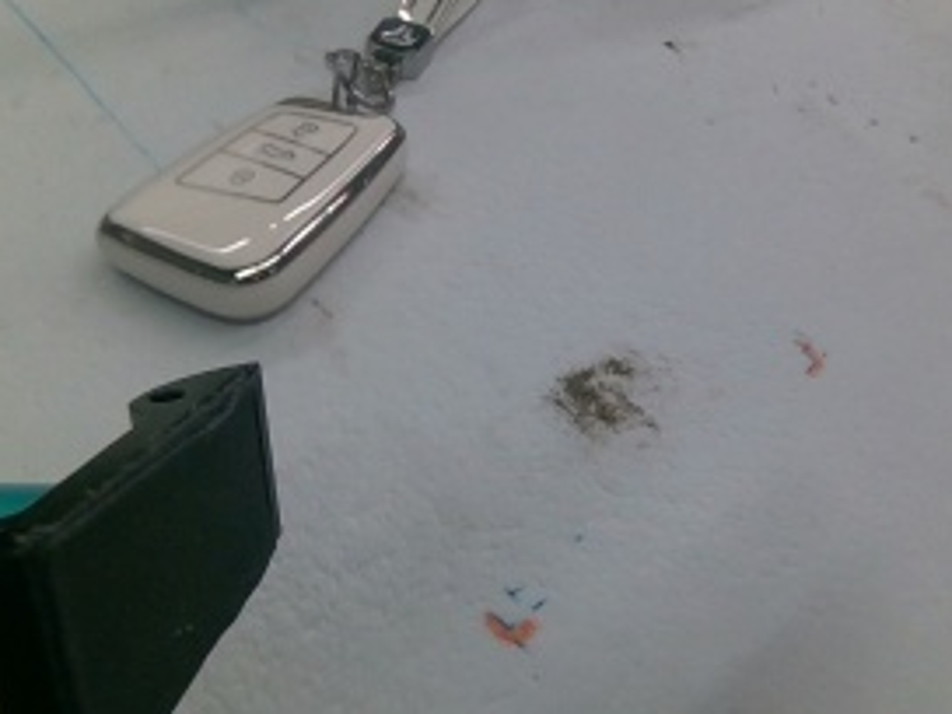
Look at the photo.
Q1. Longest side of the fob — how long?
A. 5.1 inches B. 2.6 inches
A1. B

